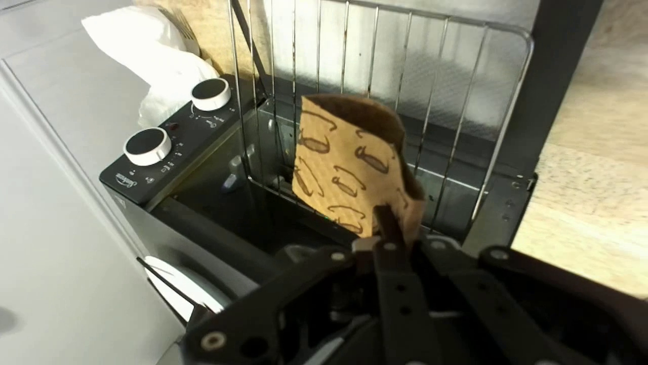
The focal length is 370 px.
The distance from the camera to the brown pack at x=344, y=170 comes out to 18 centimeters.
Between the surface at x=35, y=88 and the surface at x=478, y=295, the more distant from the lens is the surface at x=35, y=88.
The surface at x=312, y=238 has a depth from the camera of 51 centimeters.
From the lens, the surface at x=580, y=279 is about 11 centimeters away.
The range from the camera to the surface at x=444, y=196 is 34 centimeters.
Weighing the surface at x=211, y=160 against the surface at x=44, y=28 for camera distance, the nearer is the surface at x=211, y=160.
